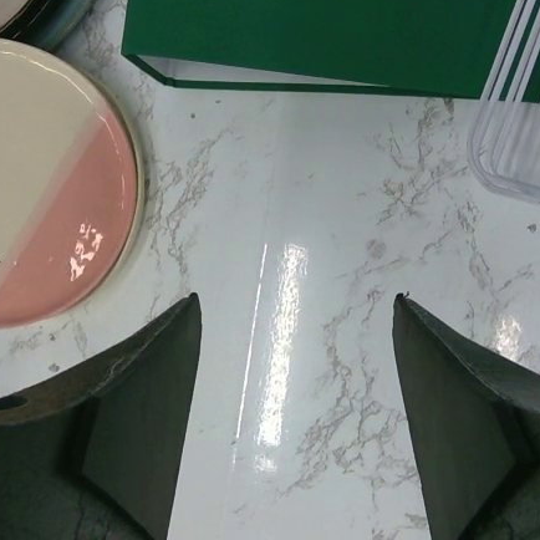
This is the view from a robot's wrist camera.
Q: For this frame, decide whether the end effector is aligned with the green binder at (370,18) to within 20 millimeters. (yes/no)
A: no
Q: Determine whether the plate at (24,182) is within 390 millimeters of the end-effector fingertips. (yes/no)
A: yes
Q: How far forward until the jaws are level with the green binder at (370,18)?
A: 208 millimeters
